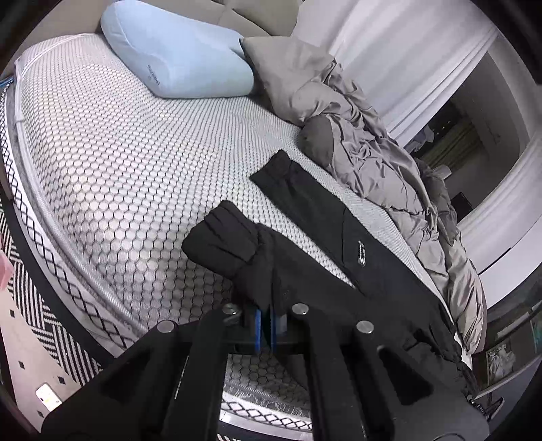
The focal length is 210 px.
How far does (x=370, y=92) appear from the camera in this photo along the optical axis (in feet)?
5.462

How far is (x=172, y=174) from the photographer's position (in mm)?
253

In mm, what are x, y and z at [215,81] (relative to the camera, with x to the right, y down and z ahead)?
(-127, -346, 455)

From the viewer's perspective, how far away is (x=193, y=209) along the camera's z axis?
0.242 meters

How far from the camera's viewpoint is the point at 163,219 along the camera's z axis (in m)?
0.206

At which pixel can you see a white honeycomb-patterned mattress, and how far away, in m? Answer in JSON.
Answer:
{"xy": [119, 163], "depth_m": 0.199}

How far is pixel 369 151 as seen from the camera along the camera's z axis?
808 mm

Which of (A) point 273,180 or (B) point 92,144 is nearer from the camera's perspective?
(B) point 92,144

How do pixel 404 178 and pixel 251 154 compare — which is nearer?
pixel 251 154

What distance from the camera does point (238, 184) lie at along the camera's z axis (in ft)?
1.068

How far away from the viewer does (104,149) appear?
7.48 inches

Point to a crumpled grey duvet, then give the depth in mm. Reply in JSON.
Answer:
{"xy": [373, 145], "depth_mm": 889}

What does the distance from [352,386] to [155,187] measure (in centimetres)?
24.9

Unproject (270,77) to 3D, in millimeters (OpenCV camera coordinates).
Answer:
(21, -487, 631)

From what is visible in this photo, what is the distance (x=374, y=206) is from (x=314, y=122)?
37.8 cm

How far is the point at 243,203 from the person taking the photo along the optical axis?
30.6cm

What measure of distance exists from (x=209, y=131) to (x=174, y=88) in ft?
0.429

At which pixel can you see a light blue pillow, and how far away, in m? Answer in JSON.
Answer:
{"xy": [176, 58], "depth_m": 0.320}

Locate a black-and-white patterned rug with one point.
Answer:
[38,323]

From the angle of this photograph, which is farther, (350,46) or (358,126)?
(350,46)

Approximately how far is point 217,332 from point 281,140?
0.565m
